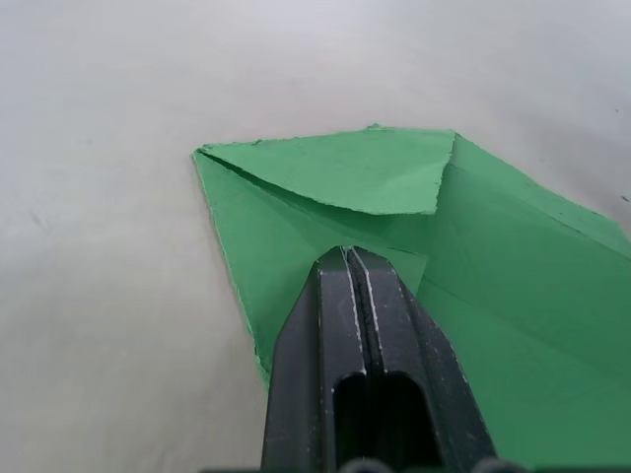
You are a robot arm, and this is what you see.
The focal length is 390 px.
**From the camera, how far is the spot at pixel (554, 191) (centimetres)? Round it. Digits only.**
15

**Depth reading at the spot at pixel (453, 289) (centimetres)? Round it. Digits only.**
11

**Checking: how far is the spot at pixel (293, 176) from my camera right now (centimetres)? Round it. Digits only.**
11

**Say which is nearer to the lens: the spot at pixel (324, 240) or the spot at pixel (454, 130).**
spot at pixel (324, 240)

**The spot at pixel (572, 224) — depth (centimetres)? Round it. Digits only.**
14

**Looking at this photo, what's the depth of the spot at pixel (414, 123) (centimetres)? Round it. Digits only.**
15

